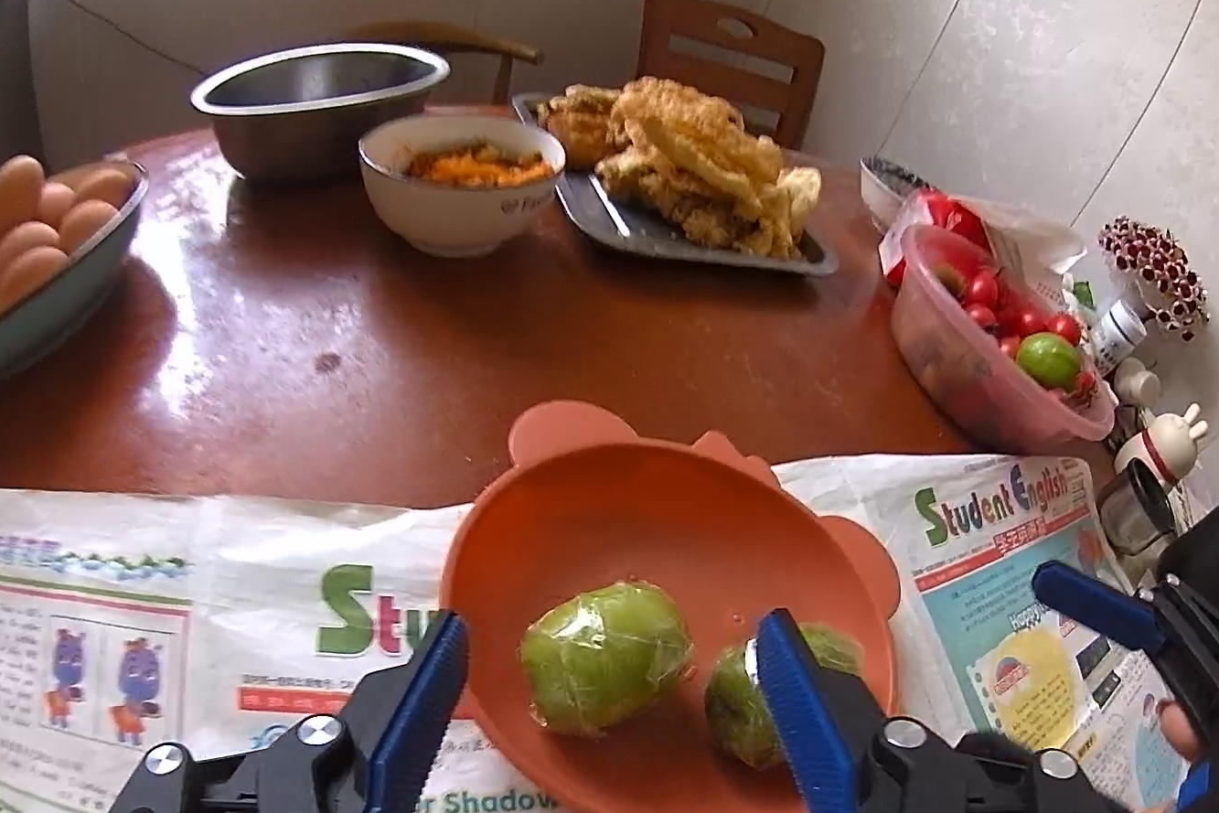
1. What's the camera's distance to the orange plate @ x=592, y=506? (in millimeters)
203 mm
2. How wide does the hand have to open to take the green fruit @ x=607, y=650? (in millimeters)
46 mm
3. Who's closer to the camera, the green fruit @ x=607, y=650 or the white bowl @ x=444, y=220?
the green fruit
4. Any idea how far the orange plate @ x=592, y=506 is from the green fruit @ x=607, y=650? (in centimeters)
7.0 cm
